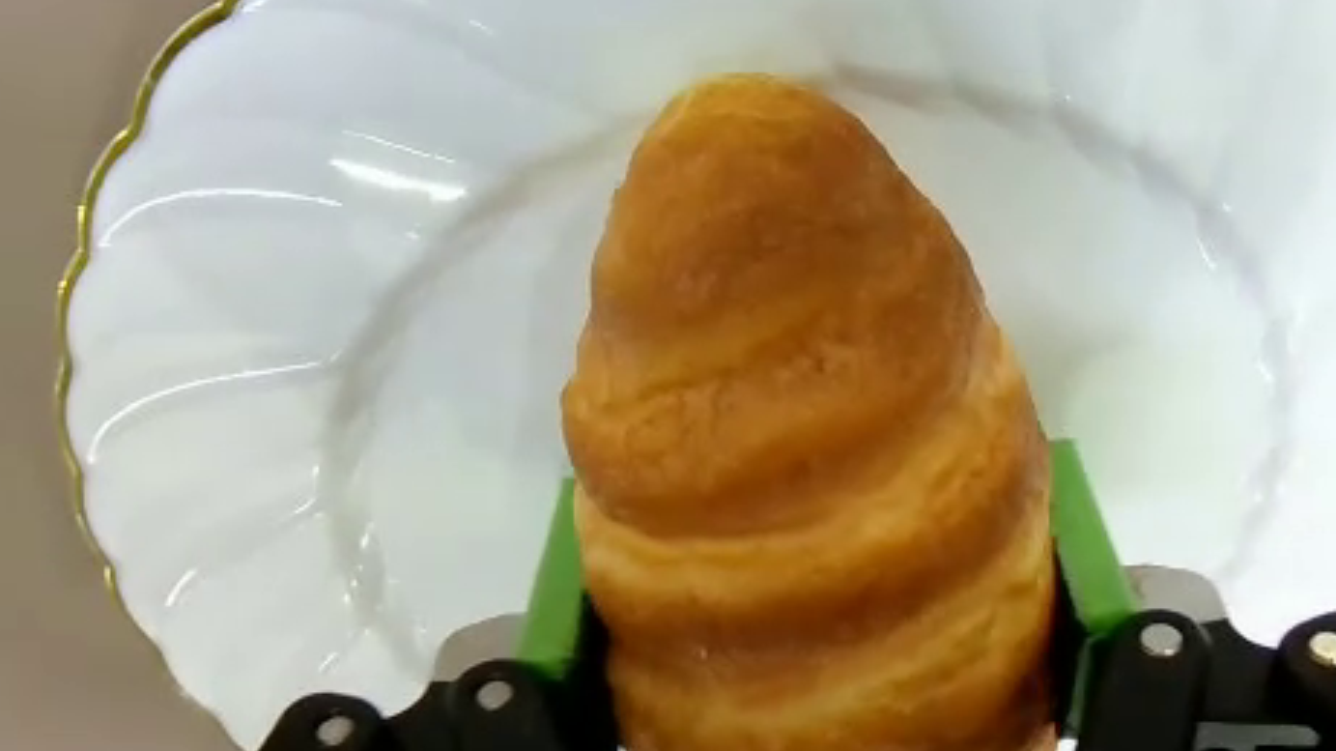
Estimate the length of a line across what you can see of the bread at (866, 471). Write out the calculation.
True span ≈ 5.2 cm
Endpoints: (578, 509), (1043, 448)
Span in the image = √((1043 - 578)² + (509 - 448)²) = 469 px
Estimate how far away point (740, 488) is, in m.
0.10
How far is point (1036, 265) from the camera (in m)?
0.13
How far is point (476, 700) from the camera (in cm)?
9.9
